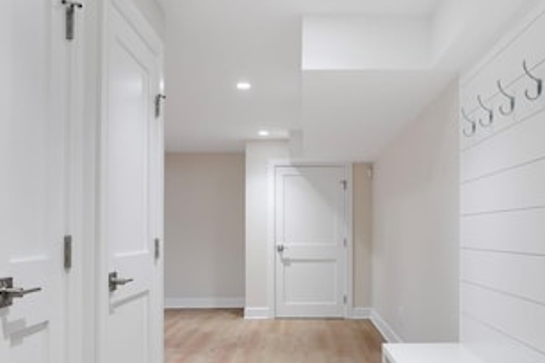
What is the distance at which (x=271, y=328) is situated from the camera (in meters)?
6.49

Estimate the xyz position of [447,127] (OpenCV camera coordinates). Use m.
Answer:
(1.06, -0.32, 3.38)

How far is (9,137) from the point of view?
155cm

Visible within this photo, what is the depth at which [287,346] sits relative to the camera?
5463 mm

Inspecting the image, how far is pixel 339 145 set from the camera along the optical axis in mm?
5761

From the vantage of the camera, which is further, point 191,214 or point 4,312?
point 191,214

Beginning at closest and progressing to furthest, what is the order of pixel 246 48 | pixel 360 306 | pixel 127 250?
pixel 127 250
pixel 246 48
pixel 360 306

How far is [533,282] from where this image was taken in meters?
2.01

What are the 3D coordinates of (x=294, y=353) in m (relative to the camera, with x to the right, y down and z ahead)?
(0.21, 1.60, 5.13)

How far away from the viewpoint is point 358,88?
3.50 m

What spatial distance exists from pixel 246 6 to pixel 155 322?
1715mm

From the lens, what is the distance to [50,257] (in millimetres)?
1745

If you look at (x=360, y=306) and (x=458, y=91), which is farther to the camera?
(x=360, y=306)

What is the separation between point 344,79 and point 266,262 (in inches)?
170

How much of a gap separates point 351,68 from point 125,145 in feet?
4.35

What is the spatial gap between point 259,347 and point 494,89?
3.64 metres

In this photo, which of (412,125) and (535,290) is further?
(412,125)

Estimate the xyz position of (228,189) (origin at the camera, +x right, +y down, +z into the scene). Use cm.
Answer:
(-62, 14, 830)

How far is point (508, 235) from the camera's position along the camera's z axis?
7.49ft

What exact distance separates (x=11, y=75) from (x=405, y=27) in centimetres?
219

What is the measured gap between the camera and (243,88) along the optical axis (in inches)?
189

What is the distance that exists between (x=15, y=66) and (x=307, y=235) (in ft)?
19.4

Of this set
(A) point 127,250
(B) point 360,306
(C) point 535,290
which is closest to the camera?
(C) point 535,290
